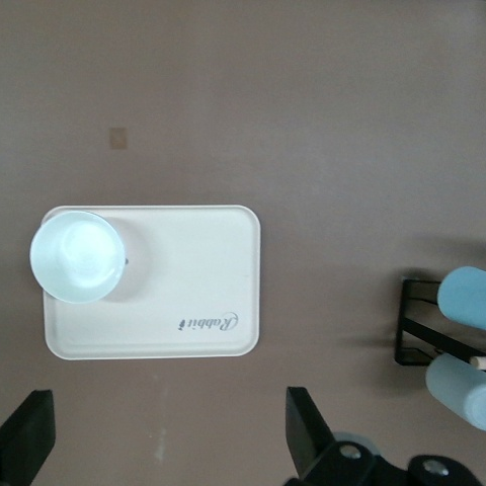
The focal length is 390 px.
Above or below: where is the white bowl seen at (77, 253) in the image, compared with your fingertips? Above.
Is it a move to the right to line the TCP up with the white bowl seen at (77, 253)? Nope.
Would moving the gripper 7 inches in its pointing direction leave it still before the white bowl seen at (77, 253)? Yep.
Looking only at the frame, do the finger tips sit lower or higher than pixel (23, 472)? Higher.
